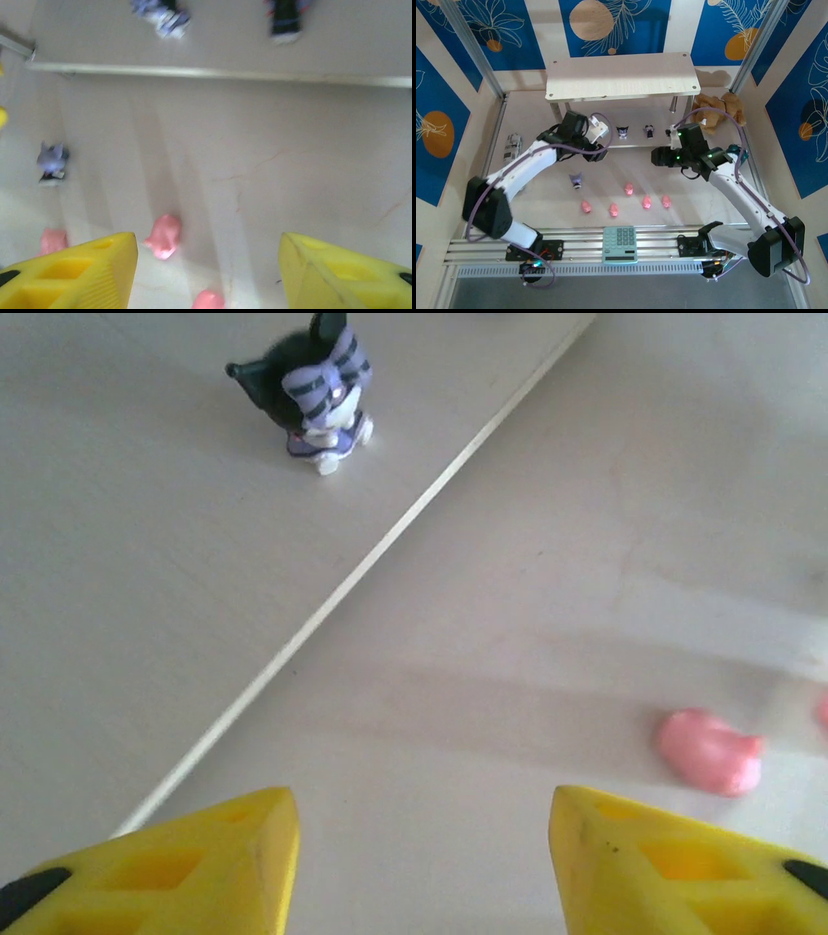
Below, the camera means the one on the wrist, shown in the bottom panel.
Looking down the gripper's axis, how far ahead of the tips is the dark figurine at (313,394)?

approximately 4.3 inches

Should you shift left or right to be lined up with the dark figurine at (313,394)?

left

